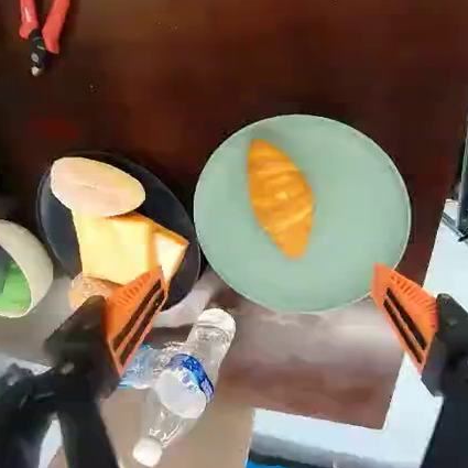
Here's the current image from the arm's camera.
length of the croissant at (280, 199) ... 11.9 centimetres
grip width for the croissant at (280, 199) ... 6.9 centimetres
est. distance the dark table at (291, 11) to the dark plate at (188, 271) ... 33.3 centimetres
